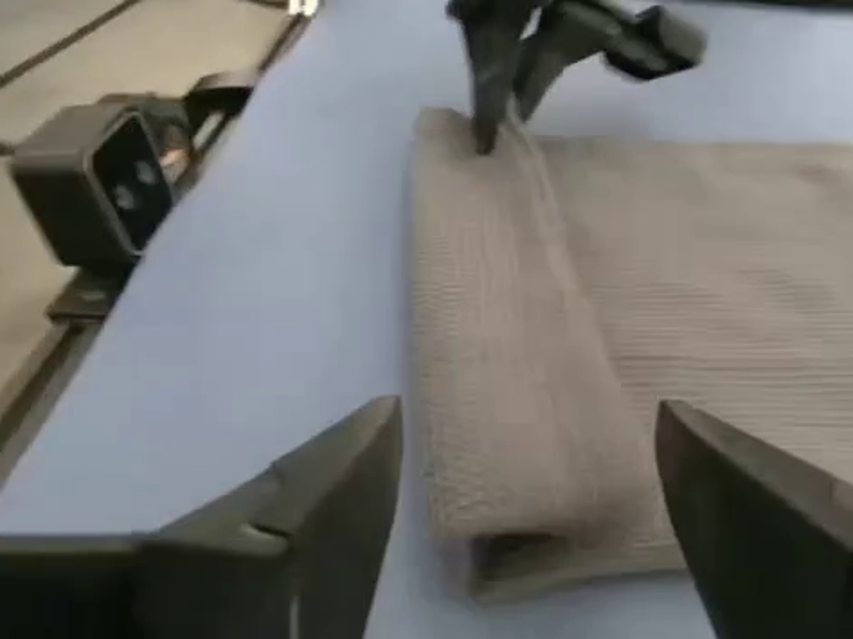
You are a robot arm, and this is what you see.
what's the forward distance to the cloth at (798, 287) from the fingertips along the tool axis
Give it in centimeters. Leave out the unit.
12.9

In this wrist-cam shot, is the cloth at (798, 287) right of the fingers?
yes

